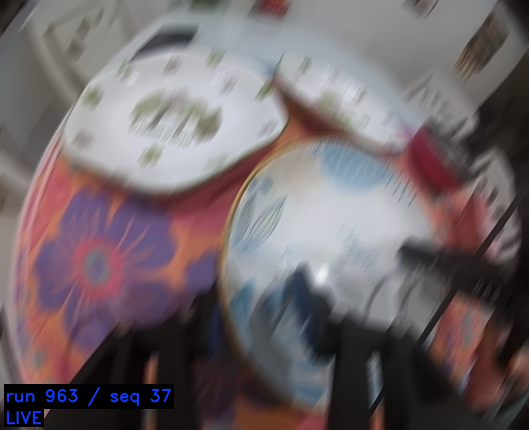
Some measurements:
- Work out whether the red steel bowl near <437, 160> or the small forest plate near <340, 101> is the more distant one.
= small forest plate
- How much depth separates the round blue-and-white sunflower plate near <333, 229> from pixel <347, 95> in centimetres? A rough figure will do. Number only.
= 13
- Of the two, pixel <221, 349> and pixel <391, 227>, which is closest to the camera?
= pixel <221, 349>
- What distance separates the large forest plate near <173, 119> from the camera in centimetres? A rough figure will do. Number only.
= 16
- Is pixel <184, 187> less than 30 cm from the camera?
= yes
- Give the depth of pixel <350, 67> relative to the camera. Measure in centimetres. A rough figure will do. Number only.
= 43
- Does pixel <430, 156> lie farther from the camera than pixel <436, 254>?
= yes
